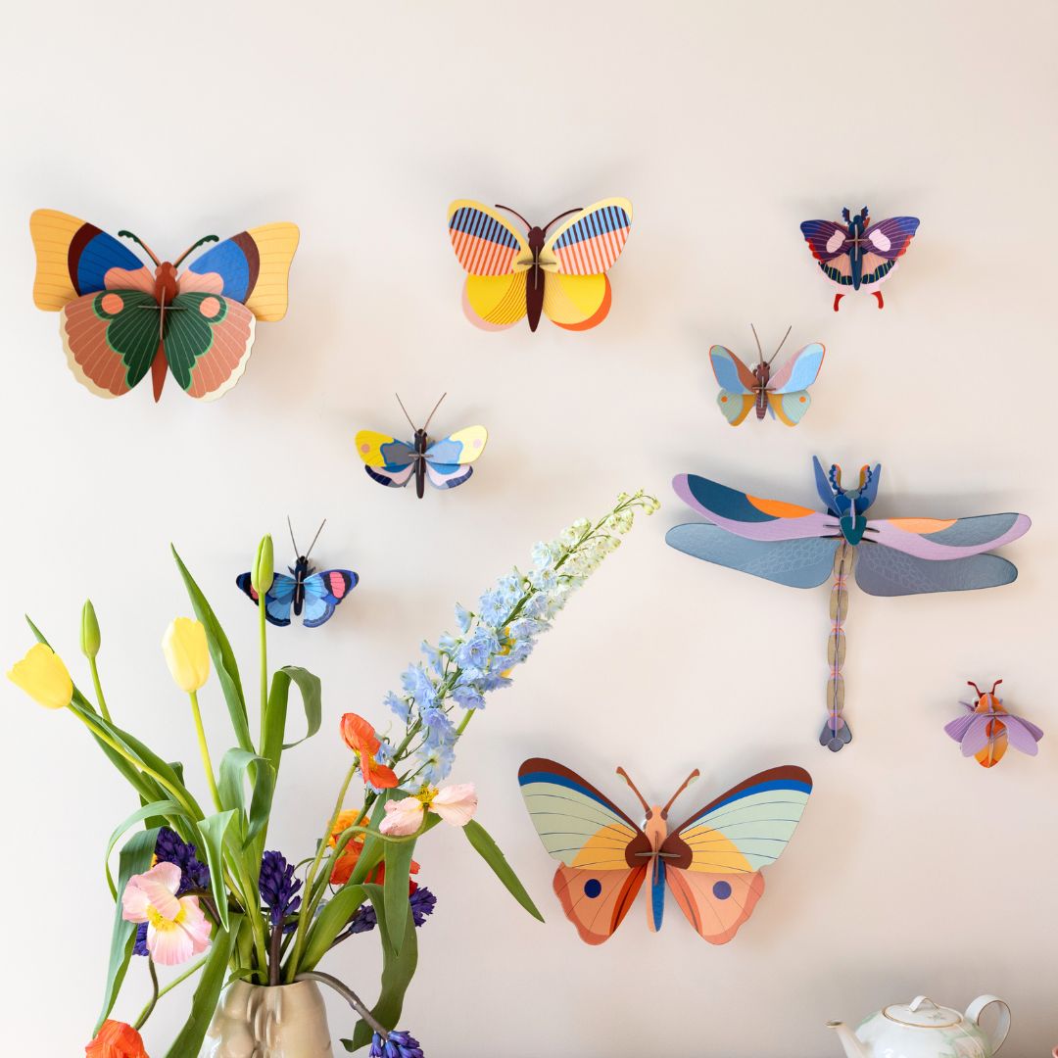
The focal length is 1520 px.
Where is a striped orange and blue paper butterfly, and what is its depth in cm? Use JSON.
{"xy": [660, 850], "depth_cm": 159.2}
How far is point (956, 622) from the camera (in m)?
1.648
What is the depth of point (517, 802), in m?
1.599
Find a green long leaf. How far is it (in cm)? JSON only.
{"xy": [123, 928], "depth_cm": 130.6}
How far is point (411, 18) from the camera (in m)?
1.604
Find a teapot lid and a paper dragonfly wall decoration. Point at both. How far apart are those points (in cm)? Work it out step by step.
Teapot lid: at (923, 1014), depth ≈ 152.1 cm
Paper dragonfly wall decoration: at (843, 548), depth ≈ 161.4 cm
Gap across the image ≈ 46.7 cm
Depth gap = 161.4 - 152.1 = 9.3 cm
Straight-line distance = sqrt(gap across the image^2 + depth gap^2) = sqrt(46.7^2 + 9.3^2) = 47.6 cm
